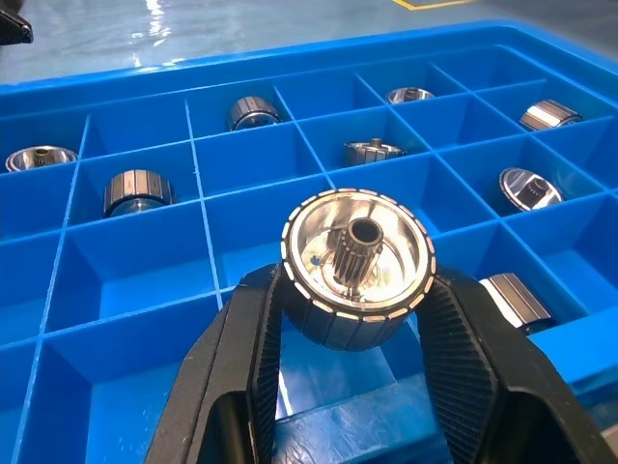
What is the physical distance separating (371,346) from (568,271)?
142mm

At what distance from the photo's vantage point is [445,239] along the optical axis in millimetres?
150

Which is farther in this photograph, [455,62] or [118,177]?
[455,62]

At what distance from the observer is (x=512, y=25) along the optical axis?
0.792 ft

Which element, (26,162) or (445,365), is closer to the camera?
(445,365)

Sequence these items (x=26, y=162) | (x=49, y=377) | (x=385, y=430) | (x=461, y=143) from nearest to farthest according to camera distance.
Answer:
(x=385, y=430)
(x=49, y=377)
(x=26, y=162)
(x=461, y=143)

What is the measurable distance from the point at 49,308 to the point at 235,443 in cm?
9.8

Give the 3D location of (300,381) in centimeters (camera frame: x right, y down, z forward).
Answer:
(-0.3, 5.7, 14.3)

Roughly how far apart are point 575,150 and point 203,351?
22.3 centimetres

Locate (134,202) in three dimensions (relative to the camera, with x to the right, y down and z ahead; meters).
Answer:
(-0.077, -0.012, 0.170)

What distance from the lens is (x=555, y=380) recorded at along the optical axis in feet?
0.197

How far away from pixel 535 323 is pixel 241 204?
121 millimetres

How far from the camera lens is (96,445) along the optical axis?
0.422 ft

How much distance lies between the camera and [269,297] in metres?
0.080

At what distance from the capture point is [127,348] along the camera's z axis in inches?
5.23

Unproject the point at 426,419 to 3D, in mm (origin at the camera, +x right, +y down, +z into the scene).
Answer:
(27, 43, 86)

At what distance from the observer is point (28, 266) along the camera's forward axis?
156 mm

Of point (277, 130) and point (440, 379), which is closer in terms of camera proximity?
point (440, 379)

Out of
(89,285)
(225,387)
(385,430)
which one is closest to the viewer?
(225,387)

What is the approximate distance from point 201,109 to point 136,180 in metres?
0.071

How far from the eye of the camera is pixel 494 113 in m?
0.214

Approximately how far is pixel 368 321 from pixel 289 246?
24 mm

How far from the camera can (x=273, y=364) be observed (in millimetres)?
73
